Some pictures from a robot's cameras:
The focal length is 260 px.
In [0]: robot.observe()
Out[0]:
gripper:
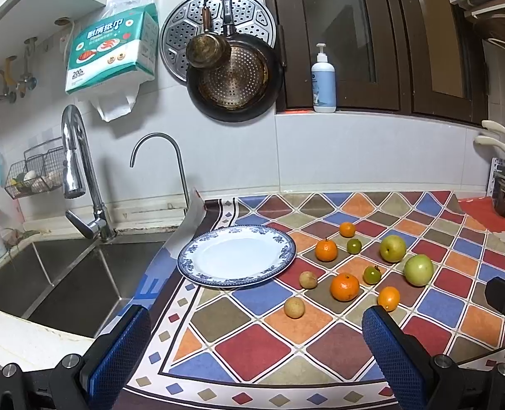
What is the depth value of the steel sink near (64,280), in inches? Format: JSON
{"estimate_in": 18.4}
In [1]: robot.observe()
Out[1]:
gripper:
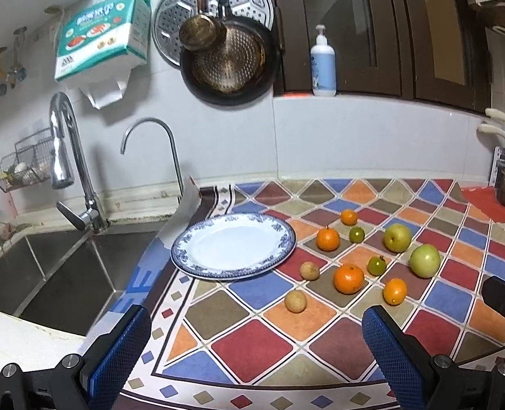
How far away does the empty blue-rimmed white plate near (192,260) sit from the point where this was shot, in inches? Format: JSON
{"estimate_in": 16.2}
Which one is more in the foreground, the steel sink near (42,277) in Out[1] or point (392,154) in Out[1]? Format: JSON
{"estimate": "steel sink near (42,277) in Out[1]"}
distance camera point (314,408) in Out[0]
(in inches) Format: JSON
{"estimate_in": 7.2}
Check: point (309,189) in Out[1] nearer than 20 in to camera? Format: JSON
{"estimate": false}
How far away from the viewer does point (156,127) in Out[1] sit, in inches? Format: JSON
{"estimate_in": 24.1}
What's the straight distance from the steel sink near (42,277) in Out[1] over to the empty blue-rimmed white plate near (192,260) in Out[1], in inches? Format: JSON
{"estimate_in": 15.9}
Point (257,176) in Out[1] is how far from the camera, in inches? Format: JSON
{"estimate_in": 25.6}
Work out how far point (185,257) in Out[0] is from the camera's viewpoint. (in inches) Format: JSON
{"estimate_in": 18.3}
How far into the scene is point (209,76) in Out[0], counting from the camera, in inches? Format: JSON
{"estimate_in": 21.3}
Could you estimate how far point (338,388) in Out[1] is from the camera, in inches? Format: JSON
{"estimate_in": 7.4}
